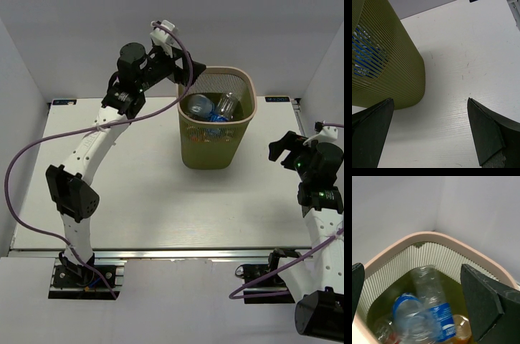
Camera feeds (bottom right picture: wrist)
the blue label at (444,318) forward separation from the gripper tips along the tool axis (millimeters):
27
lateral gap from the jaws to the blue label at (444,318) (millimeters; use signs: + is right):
+58
